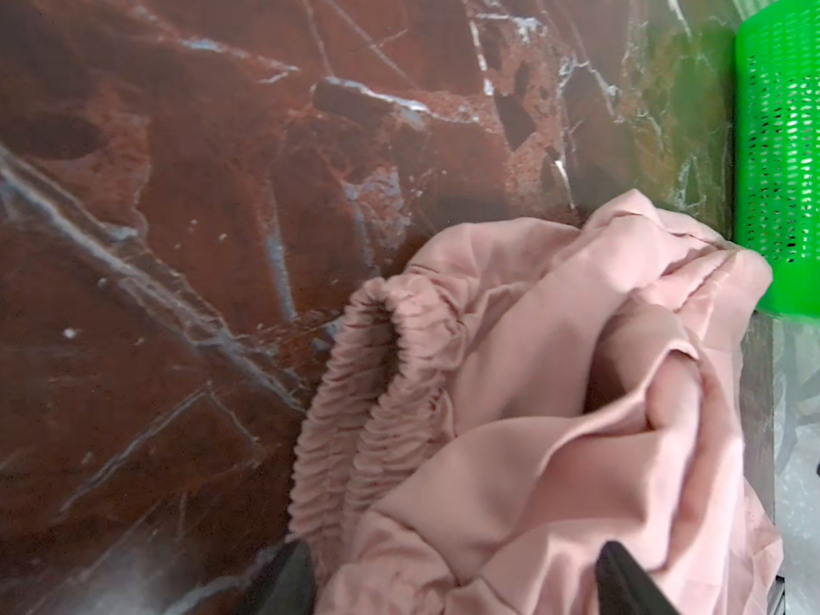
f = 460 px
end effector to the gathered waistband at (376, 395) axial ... 6 centimeters
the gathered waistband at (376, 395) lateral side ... left
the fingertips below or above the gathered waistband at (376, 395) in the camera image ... below
